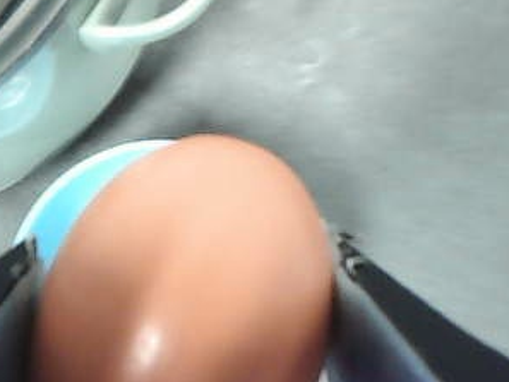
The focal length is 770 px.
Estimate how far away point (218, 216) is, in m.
0.118
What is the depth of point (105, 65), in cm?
29.3
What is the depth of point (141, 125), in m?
0.367
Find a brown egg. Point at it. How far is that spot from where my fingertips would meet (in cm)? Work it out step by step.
Where the fingertips would meet: pixel (180, 256), depth: about 13.4 cm
Brown egg: pixel (180, 324), depth: about 10.6 cm
Ahead = object depth - fingertip depth = 10.6 - 13.4 = -2.8 cm
Right of the fingertips: about 0.0 cm
Down from the fingertips: about 0.4 cm
Total distance = sqrt(ahead^2 + right^2 + down^2) = sqrt((-2.8)^2 + 0.0^2 + 0.4^2) = 2.8 cm
